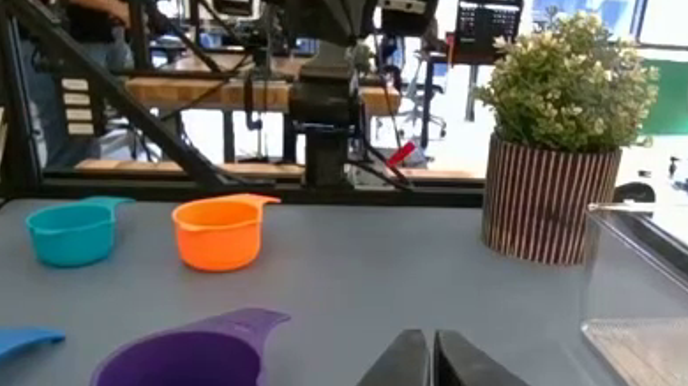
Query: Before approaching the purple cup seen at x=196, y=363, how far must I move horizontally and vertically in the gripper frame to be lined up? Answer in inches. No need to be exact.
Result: 5 inches left; 4 inches down
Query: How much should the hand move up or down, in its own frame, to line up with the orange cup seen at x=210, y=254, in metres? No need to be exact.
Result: 0.11 metres down
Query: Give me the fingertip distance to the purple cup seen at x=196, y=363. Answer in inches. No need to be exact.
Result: 10 inches
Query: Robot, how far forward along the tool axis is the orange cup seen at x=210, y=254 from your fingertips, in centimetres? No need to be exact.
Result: 38 centimetres
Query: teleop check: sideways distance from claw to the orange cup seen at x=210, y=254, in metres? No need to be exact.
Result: 0.16 metres left
